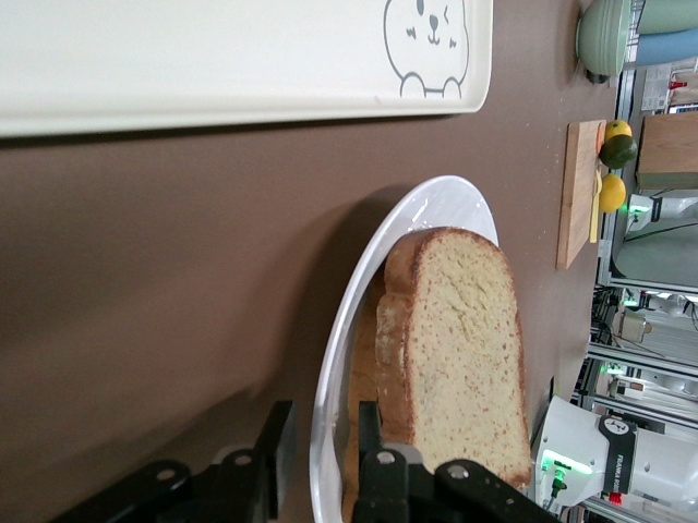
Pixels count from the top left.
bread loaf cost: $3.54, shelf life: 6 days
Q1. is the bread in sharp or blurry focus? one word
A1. Sharp

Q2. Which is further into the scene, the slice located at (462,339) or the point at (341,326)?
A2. The slice located at (462,339)

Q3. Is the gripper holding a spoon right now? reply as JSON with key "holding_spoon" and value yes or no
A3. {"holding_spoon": "no"}

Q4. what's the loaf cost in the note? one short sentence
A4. The loaf costs $3.54.

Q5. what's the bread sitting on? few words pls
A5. on a white plate

